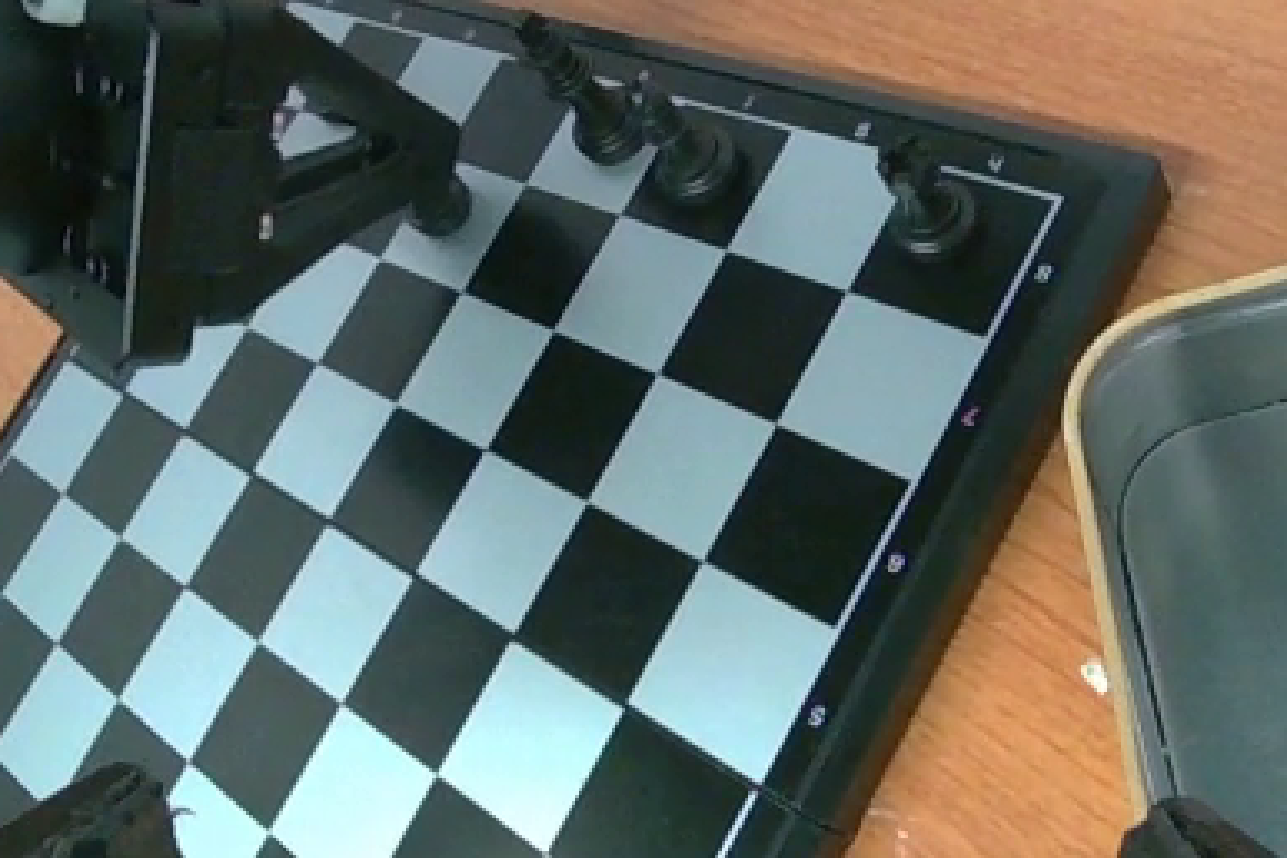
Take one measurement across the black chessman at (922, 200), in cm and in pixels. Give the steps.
True size ≈ 1.7 cm
Endpoints: (887, 236), (946, 177)
Size in the image = √((946 − 887)² + (236 − 177)²) = 83 px
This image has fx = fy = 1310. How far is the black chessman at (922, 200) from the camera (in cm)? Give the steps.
Depth = focal length × true size / size in the image = 1310 × 1.7 / 83 = 26.8 cm
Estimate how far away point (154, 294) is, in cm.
22.8
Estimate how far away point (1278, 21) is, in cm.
26.7
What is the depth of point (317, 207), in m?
0.282
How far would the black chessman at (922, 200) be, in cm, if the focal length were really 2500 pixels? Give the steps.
Depth = focal length × true size / size in the image = 2500 × 1.7 / 83 = 51.2 cm
